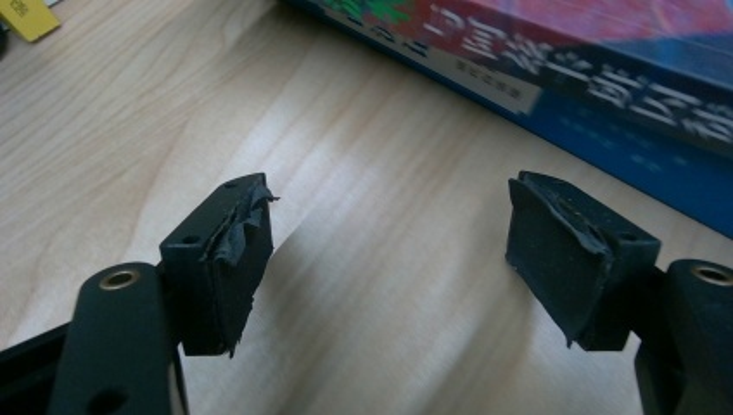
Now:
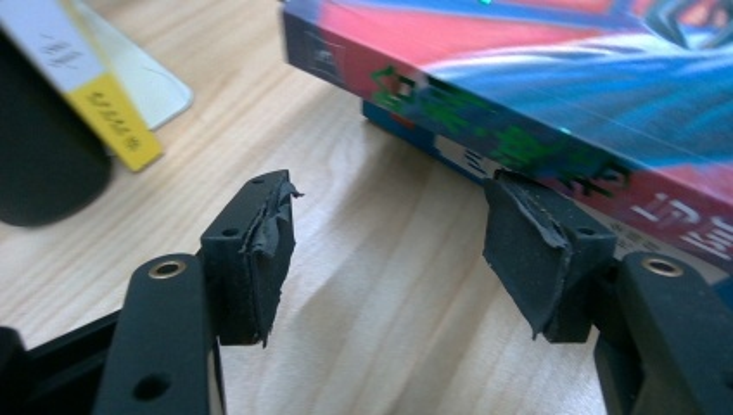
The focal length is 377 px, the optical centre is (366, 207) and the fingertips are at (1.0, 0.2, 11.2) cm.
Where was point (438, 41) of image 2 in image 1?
out of view
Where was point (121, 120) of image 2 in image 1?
out of view
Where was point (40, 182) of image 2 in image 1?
out of view
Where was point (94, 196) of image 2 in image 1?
out of view
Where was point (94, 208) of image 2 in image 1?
out of view
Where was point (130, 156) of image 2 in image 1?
[22, 25]
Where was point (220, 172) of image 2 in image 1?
[118, 41]
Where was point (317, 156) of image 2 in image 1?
[213, 24]
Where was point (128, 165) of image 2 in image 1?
[23, 35]
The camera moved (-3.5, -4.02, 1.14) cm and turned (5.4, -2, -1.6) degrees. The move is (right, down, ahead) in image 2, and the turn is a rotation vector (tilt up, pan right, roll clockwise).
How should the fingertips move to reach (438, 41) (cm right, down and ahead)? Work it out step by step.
Same point in image 1: out of view, so can't triangulate
Depth ≈ 8.7 cm
Right of the camera = (x − centre x) × depth ÷ focal length = (438 − 366) × 8.7 ÷ 377 = 1.7 cm
Down from the camera = (y − centre y) × depth ÷ focal length = (41 − 207) × 8.7 ÷ 377 = -3.8 cm
From the fingertips = (right, down, depth) − fingertips = (1.7, -3.8, 8.7) − (1.0, 0.2, 11.2) = (0.7, -4.0, -2.5) cm
Between the fingers? no
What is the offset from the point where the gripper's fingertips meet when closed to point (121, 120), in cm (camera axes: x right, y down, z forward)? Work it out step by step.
Same point in image 1: out of view, so can't triangulate
Depth ≈ 12.8 cm
Right of the camera = (x − centre x) × depth ÷ focal length = (121 − 366) × 12.8 ÷ 377 = -8.3 cm
Down from the camera = (y − centre y) × depth ÷ focal length = (120 − 207) × 12.8 ÷ 377 = -3.0 cm
From the fingertips = (right, down, depth) − fingertips = (-8.3, -3.0, 12.8) − (1.0, 0.2, 11.2) = (-9.3, -3.2, 1.6) cm
Between the fingers? no
